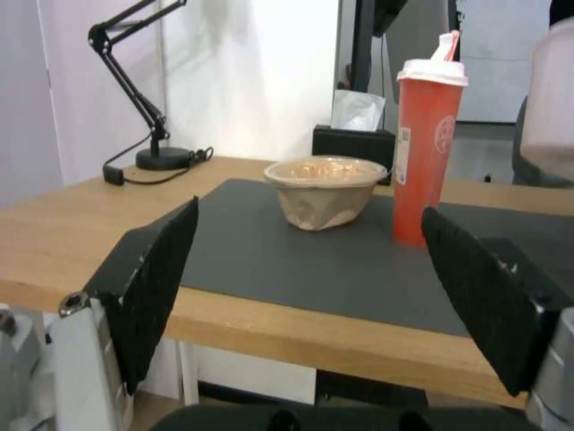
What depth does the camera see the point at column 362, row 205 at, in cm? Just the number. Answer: 46.4
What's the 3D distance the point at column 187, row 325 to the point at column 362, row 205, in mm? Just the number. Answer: 299
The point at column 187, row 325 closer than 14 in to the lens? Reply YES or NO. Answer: YES
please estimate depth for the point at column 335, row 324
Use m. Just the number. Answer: 0.274
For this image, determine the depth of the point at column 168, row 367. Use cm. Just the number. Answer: 116.2
